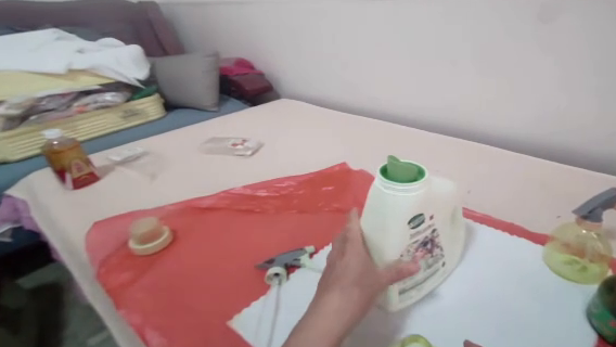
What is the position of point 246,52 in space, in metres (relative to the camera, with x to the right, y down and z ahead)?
(-0.263, -0.678, 1.383)

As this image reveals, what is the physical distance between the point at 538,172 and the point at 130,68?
1.26 m

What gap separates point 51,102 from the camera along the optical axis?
107.2cm

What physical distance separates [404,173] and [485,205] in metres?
0.38

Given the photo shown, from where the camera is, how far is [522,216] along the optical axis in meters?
0.62

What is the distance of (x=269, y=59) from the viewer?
53.08 inches

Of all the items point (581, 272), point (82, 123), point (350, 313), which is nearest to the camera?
point (350, 313)

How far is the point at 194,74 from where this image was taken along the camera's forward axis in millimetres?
1246

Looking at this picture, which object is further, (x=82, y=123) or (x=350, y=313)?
(x=82, y=123)

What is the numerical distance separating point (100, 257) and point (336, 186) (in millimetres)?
417

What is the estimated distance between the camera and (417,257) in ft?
1.49

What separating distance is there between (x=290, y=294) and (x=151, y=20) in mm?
1581

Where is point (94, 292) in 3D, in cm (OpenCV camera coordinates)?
(-32.5, 23.0, 68.2)

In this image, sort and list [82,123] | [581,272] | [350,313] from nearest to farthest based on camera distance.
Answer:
[350,313]
[581,272]
[82,123]

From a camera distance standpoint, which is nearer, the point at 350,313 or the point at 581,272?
the point at 350,313

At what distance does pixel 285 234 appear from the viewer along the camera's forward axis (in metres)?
0.67

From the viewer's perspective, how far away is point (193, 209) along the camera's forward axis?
0.74 meters

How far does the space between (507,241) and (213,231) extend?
499 mm

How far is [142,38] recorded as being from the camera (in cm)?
153.0

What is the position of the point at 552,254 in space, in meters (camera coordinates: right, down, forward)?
(0.374, 0.162, 0.533)

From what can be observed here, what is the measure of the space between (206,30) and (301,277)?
138.2 cm

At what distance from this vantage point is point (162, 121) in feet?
4.08
